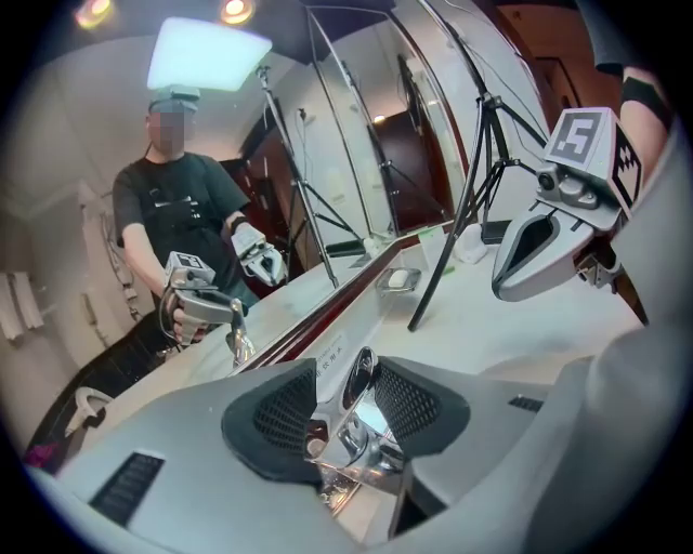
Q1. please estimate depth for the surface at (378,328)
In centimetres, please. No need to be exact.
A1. 34 cm

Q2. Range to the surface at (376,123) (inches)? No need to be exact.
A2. 23 in

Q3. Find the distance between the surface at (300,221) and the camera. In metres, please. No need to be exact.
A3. 0.65 m

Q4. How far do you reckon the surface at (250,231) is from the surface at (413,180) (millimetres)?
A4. 691 mm

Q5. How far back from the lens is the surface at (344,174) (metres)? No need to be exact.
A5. 0.77 m

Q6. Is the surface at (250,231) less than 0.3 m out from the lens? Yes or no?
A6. No

